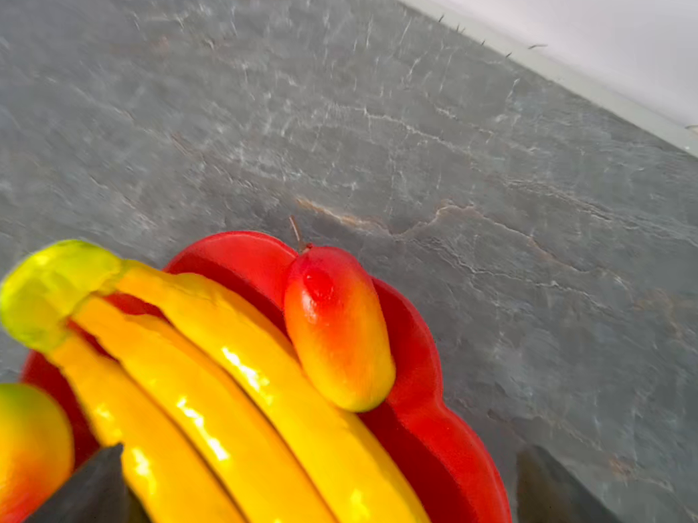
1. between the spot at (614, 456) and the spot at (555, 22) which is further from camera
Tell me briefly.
I think the spot at (555, 22).
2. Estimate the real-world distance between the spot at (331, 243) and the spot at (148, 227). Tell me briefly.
About 12.8 cm apart.
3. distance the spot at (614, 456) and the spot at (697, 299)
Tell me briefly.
That's roughly 10.8 cm.
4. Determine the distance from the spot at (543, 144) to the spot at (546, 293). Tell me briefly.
They're about 10.5 cm apart.
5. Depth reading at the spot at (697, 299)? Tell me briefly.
I'd estimate 29.7 cm.
